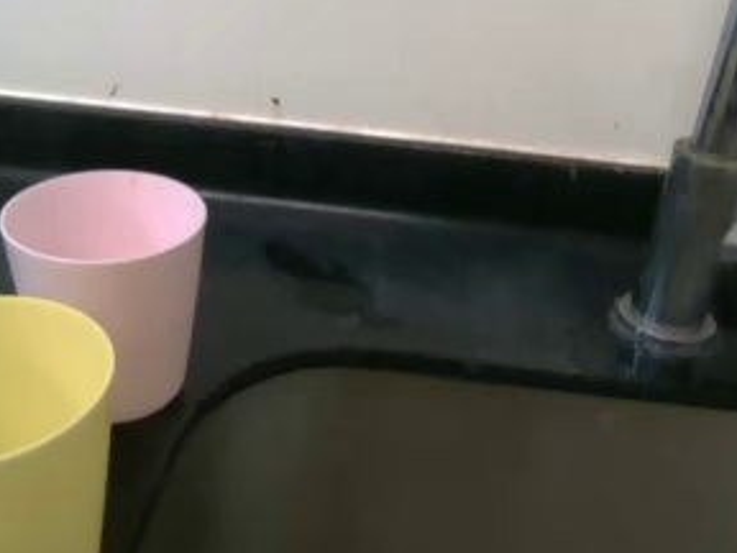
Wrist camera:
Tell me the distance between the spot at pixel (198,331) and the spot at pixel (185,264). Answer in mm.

about 86 mm

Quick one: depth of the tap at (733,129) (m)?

about 0.384 m

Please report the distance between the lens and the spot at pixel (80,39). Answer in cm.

about 49.7 cm

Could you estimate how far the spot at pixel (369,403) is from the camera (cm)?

about 40.6 cm

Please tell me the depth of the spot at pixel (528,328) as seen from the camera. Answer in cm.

about 43.1 cm

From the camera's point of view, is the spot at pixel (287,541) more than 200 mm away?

yes

